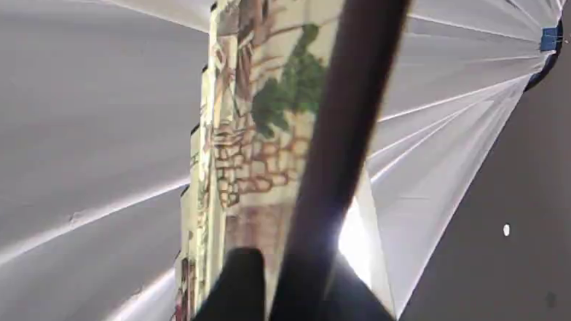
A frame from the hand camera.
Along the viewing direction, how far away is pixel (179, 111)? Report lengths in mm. 1416
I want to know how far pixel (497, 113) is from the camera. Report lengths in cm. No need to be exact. 160
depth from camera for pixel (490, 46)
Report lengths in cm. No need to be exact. 147
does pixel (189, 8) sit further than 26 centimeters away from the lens Yes.
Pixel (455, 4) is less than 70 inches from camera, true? Yes.
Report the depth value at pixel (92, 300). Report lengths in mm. 1666
